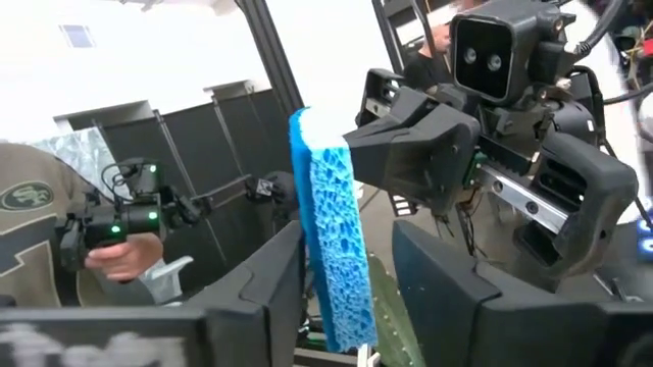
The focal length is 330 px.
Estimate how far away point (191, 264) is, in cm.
261.2
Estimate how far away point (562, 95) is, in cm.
25.1
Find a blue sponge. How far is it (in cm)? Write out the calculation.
Position in the image: (322, 167)
Opposite edges: (305, 232), (360, 224)
Span in the image = √((360 − 305)² + (232 − 224)²) = 56 px
True span ≈ 1.6 cm
Depth = focal length × true span / span in the image = 330 × 1.6 / 56 = 9.4 cm
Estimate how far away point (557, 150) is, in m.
0.15
